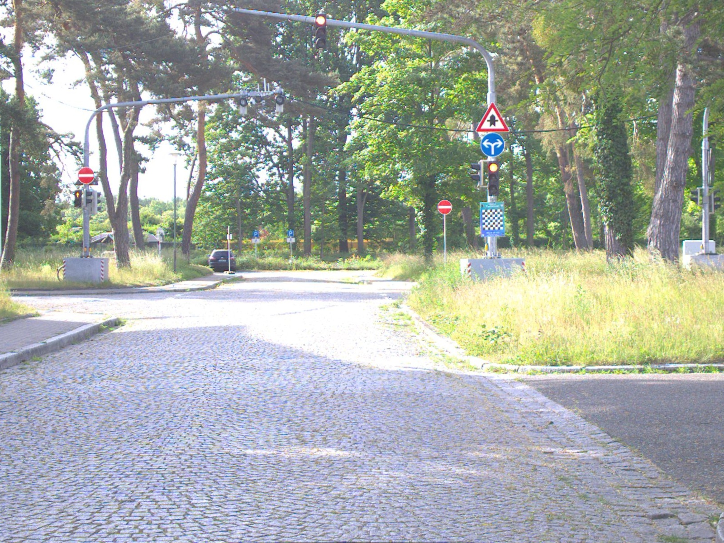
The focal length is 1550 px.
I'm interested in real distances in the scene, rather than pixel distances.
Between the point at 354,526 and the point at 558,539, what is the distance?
3.61 feet

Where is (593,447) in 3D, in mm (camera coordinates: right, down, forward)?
(1809, 1369, 12153)

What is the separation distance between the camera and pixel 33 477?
10.2m

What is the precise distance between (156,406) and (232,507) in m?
5.69

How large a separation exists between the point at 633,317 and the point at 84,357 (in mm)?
7487

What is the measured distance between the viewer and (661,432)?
41.7ft

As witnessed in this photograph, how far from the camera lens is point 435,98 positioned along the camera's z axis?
226 feet

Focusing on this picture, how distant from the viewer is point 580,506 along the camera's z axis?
922 centimetres

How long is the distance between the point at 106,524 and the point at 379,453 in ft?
11.0

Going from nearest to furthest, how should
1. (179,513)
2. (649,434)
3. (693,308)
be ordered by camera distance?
(179,513), (649,434), (693,308)

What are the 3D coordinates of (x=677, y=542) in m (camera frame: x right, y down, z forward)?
(1.69, 1.44, 8.31)

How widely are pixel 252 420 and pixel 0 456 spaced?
8.27 ft

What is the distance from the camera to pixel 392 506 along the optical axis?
907cm

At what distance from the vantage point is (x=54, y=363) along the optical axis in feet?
68.1

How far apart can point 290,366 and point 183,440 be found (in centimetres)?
715

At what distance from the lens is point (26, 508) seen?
885 cm

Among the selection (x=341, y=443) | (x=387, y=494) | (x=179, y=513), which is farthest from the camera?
(x=341, y=443)

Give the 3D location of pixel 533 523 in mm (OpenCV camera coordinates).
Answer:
(959, 1400, 8688)

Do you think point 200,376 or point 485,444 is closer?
point 485,444

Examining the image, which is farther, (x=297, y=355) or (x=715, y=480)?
(x=297, y=355)

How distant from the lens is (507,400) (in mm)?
15563

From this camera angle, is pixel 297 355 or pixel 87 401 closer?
pixel 87 401

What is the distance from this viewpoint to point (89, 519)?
8547 millimetres
